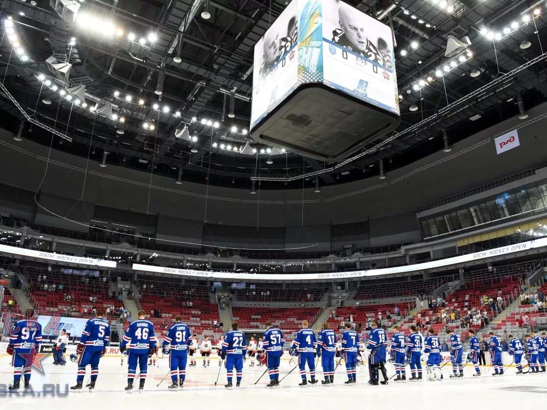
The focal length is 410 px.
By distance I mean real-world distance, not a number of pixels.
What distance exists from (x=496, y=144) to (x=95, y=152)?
3054 centimetres

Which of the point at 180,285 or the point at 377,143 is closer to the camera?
the point at 377,143

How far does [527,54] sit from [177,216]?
34.1 metres

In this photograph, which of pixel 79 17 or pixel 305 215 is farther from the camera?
pixel 305 215

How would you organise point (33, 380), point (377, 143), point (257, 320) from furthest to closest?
point (257, 320) → point (377, 143) → point (33, 380)

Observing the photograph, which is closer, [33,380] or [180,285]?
[33,380]

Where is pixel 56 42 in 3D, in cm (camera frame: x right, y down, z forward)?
(-1014, -756, 1903)

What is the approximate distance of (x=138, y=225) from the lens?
42.8 meters

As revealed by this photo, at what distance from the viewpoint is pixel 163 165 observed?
121ft

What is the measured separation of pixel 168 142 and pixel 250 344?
16.3 metres

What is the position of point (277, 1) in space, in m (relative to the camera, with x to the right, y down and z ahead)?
(0.16, -8.27, 16.58)

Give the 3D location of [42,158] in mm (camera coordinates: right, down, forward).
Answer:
(-19101, -3871, 33722)

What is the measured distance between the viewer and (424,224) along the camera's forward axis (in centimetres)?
3835

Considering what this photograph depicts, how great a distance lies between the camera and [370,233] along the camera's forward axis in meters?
43.0

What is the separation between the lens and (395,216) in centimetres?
4198

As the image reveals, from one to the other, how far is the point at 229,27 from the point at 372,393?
17.8m

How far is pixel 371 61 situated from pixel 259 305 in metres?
34.9

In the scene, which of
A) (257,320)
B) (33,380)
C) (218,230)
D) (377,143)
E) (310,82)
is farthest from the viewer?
(218,230)

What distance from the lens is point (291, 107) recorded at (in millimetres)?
9070

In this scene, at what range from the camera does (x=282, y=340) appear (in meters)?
11.2

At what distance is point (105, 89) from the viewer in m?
23.9

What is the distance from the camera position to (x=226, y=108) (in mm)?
27709

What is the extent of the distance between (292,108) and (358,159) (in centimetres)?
2393
